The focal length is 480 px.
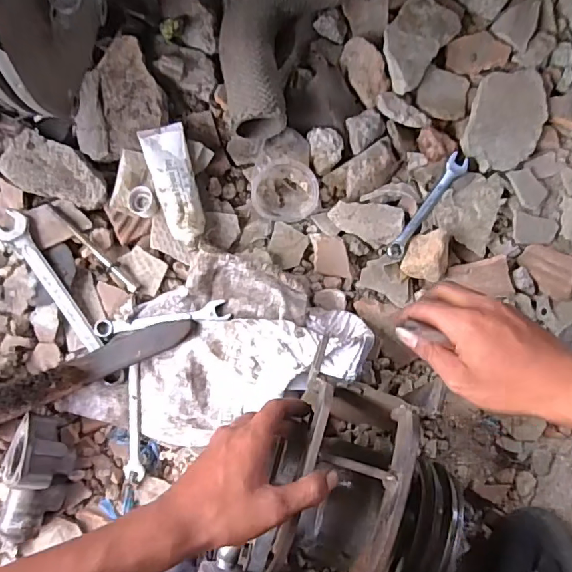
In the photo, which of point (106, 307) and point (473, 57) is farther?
point (473, 57)

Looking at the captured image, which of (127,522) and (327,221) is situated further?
(327,221)

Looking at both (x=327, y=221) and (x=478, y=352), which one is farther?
(x=327, y=221)

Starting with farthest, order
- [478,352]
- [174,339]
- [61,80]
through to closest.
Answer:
[174,339] → [478,352] → [61,80]

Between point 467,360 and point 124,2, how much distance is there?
493mm

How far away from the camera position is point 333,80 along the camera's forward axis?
0.548 m

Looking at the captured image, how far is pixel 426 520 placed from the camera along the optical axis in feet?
1.320

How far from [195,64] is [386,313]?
0.336 m

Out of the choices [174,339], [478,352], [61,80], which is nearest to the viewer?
[61,80]

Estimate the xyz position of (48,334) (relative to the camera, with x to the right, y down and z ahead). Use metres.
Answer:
(-0.252, 0.053, 0.515)

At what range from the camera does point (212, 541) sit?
1.008 feet

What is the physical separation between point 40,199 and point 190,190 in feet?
0.534

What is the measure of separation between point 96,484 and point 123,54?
1.485ft

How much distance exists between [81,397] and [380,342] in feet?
1.083

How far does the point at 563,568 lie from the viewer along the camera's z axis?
477mm

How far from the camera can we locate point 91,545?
28.1 centimetres

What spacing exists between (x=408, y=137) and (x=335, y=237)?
14.2 cm

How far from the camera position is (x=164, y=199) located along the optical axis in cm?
51.5

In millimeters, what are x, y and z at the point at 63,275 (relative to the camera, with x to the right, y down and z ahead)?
(-235, -9, 520)

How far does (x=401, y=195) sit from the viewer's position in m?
0.539

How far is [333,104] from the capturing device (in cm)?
54.3

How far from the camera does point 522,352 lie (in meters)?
0.333

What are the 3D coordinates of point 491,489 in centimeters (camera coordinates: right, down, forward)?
(23.1, 22.9, 51.7)
